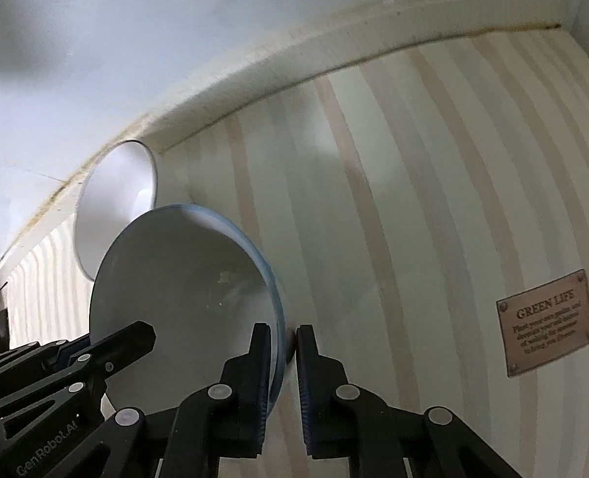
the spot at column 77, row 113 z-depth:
19.0 cm
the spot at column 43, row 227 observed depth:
31.3 cm
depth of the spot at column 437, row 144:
18.0 cm
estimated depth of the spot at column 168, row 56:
17.8 cm
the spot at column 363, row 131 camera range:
20.0 cm
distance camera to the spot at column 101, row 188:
22.3 cm
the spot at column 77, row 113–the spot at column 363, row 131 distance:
23.0 cm
